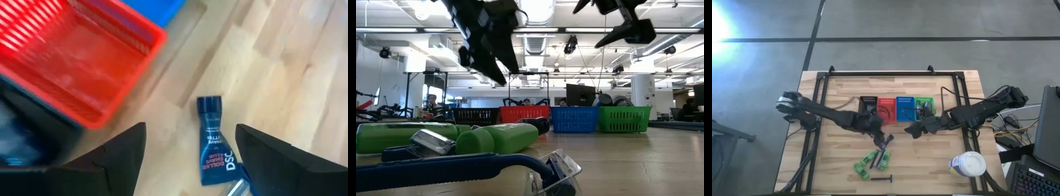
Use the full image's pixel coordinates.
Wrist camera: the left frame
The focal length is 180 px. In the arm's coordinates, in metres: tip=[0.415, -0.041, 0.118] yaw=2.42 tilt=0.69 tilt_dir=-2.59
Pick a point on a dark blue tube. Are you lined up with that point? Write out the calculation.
Dark blue tube: at (213, 138)
Spot straight below the gripper: (159, 143)
Error right in the image ≈ 0.060 m
Error up in the image ≈ 0.005 m
Image right, in the arm's axes = (cos(yaw), sin(yaw)) = (cos(2.42), sin(2.42)) = (-0.751, 0.661)
Image up, in the arm's axes = (-sin(yaw), cos(yaw)) = (-0.661, -0.751)
Move = error right × image right + error up × image up = 0.060 × (-0.751, 0.661) + 0.005 × (-0.661, -0.751) = (-0.048, 0.036) m
New position = tip + move = (0.415, -0.041) + (-0.048, 0.036) = (0.367, -0.005) m
Distance to move = √((-0.048)² + 0.036²) = 0.060 m
Lined up (within 0.02 m)? 0.060 ≥ 0.02, so no
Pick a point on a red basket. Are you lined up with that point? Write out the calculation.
Red basket: at (82, 60)
Spot straight below the gripper: (159, 143)
Error right in the image ≈ -0.107 m
Error up in the image ≈ 0.103 m
Image right, in the arm's axes = (cos(yaw), sin(yaw)) = (cos(2.42), sin(2.42)) = (-0.751, 0.661)
Image up, in the arm's axes = (-sin(yaw), cos(yaw)) = (-0.661, -0.751)
Move = error right × image right + error up × image up = -0.107 × (-0.751, 0.661) + 0.103 × (-0.661, -0.751) = (0.012, -0.148) m
New position = tip + move = (0.415, -0.041) + (0.012, -0.148) = (0.427, -0.189) m
Distance to move = √(0.012² + (-0.148)²) = 0.148 m
Lined up (within 0.02 m)? 0.148 ≥ 0.02, so no
